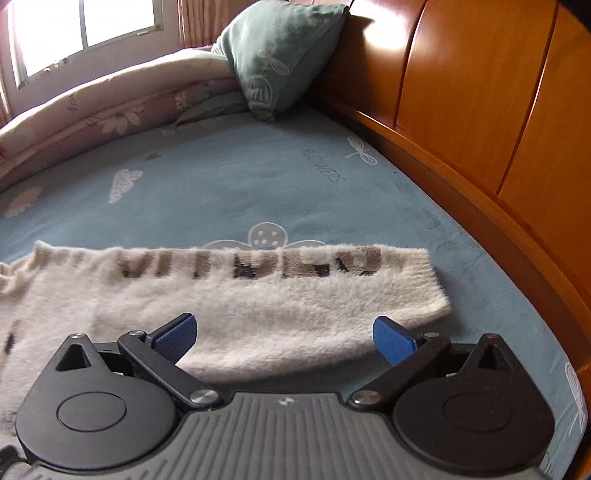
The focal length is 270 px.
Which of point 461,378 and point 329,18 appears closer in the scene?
point 461,378

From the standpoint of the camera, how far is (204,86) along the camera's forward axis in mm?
706

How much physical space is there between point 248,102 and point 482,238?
65.4 centimetres

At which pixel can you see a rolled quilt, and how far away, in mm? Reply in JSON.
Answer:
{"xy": [92, 111], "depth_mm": 596}

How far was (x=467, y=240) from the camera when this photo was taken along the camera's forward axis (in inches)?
13.48

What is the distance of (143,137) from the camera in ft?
2.182

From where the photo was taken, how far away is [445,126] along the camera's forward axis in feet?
1.158

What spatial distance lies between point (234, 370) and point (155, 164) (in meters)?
0.479

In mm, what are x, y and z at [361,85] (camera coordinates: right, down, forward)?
(168, -377, 520)

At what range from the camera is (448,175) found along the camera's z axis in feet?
1.169

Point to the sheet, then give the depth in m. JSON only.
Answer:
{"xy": [259, 177], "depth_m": 0.456}

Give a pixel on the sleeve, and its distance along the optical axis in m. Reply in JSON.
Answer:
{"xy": [259, 295], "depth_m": 0.275}

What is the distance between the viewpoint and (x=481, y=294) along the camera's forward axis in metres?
0.274

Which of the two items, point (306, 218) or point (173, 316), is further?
point (306, 218)

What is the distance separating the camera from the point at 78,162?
0.604 metres

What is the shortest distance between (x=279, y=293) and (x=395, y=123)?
1.358 ft

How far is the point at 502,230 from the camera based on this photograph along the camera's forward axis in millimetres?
282

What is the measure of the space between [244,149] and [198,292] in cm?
36.4

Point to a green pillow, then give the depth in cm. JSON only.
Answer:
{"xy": [284, 52], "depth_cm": 53.7}

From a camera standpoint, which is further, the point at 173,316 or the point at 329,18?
the point at 329,18

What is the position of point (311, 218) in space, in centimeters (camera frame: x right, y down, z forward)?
(3.4, -4.9, 38.0)
